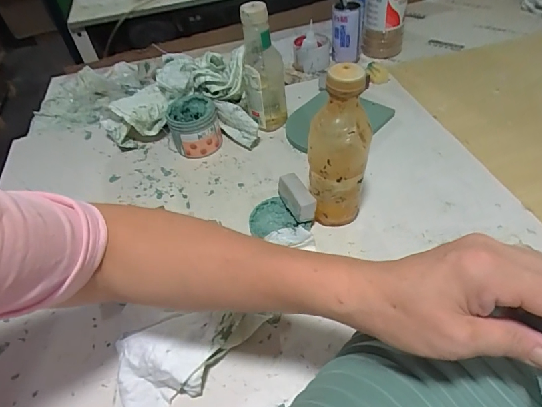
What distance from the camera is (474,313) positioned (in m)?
0.202

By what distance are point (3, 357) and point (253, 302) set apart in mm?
345

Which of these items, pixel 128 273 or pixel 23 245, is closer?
pixel 23 245

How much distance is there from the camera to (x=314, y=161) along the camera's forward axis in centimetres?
44.2

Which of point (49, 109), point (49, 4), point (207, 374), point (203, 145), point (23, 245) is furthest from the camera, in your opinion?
point (49, 4)

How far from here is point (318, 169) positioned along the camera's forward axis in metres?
0.441

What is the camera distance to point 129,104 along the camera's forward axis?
64.3 cm

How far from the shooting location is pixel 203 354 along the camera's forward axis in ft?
1.223

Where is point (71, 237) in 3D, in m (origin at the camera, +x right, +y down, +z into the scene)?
(-0.137, 0.024, 0.257)

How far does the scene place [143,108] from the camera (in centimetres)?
64.6

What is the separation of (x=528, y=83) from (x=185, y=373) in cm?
76.3

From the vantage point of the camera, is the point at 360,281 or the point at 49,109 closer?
the point at 360,281

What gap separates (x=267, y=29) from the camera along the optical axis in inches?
22.04

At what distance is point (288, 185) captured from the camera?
0.508 m

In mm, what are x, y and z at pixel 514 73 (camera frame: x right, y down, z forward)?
(478, -256, 726)

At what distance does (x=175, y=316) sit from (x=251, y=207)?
0.204m

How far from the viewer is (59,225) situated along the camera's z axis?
9.99 inches

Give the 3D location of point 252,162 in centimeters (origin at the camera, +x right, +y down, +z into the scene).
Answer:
(-3.0, -6.8, 61.8)

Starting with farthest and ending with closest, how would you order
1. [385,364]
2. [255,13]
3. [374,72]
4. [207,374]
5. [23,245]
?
[374,72] → [255,13] → [207,374] → [385,364] → [23,245]

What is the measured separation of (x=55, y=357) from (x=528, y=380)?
1.472 ft

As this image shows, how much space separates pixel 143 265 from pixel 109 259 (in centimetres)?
2.8

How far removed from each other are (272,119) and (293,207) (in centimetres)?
24.7
